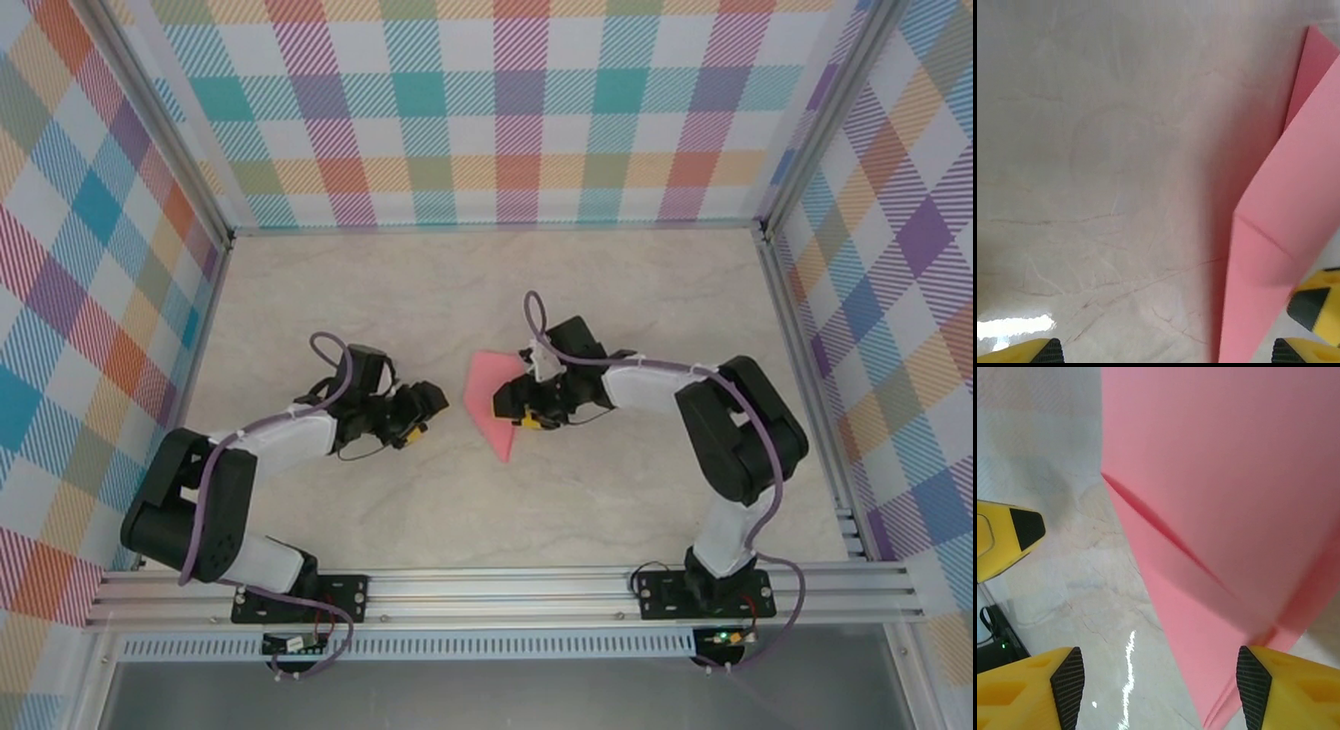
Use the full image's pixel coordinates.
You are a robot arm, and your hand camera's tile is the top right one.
Query: Quick check: fingertips to the paper at column 1315, row 183, along the approach axis, how far? A rough figure will do.
Result: 125 mm
Query: For alignment with the paper at column 1315, row 183, is a rightward move of the end effector required? Reply YES or NO.
Result: YES
